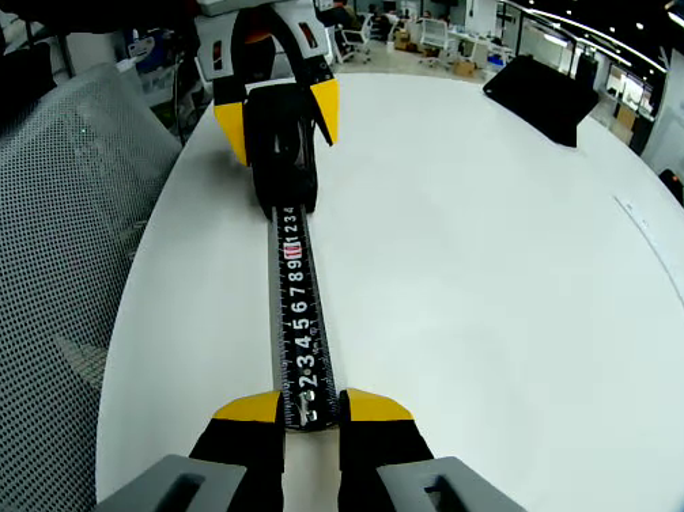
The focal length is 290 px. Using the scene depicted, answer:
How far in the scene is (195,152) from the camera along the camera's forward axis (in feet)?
0.939

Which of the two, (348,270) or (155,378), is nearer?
(155,378)

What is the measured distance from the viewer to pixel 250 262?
0.566 ft

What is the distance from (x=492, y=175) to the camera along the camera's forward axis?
9.71 inches

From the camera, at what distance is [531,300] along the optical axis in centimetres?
15.5

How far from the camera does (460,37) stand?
331.7 cm

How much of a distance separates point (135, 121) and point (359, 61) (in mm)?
4096

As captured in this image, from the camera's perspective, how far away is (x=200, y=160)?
0.269m

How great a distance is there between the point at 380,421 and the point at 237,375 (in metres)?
0.079

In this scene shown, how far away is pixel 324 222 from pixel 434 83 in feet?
1.616

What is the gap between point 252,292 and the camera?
6.23 inches

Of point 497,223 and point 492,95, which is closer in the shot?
point 497,223

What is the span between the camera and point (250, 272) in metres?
0.168

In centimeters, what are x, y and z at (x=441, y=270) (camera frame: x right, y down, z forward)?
(6.1, 0.9, 17.0)

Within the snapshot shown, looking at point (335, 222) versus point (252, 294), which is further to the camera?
point (335, 222)

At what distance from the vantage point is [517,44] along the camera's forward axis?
3.574 metres

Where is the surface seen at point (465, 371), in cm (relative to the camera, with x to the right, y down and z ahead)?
(6.5, 5.9, 13.0)

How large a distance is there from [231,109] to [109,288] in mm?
172

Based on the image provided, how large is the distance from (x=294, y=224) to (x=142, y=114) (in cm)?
26.3

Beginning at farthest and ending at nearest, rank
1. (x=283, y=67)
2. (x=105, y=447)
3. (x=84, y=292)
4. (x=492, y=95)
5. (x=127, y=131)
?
(x=283, y=67) → (x=492, y=95) → (x=127, y=131) → (x=84, y=292) → (x=105, y=447)

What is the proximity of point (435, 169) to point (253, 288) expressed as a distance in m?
0.195

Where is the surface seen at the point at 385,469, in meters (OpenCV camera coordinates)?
(0.012, 0.050, 0.054)

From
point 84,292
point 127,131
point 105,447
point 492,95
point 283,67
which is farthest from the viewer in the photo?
point 283,67
